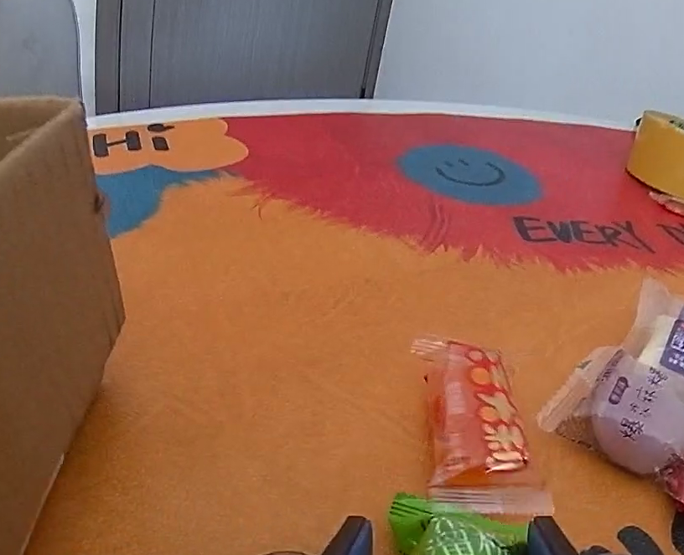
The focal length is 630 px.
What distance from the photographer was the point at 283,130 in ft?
1.383

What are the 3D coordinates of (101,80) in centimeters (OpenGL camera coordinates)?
(-72.3, 59.7, -169.5)

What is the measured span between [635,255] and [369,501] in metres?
0.242

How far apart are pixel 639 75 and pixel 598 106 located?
118 mm

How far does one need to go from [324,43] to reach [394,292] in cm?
177.1

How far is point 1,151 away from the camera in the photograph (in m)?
0.166

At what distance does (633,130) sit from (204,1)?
4.818 ft

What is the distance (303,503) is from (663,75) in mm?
975

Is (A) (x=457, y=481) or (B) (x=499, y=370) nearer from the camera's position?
(A) (x=457, y=481)

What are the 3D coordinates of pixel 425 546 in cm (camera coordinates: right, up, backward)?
(1.8, -6.1, -13.2)

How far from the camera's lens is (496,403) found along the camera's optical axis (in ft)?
0.626

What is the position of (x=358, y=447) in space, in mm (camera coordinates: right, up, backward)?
(5, -56, -200)

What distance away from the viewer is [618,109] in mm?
1005

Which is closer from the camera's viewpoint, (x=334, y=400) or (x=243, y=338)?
(x=334, y=400)

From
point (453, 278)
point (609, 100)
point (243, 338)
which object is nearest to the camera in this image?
point (243, 338)

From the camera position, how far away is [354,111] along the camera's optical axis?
0.471 meters

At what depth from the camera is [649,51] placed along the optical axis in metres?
0.917

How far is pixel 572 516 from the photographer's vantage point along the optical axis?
0.598 feet

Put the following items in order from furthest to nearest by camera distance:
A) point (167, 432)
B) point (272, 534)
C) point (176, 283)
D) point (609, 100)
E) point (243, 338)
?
point (609, 100) → point (176, 283) → point (243, 338) → point (167, 432) → point (272, 534)

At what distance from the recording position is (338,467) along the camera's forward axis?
0.193 meters

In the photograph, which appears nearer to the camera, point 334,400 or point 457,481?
point 457,481

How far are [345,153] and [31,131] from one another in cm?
25.6

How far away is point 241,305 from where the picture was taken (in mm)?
258
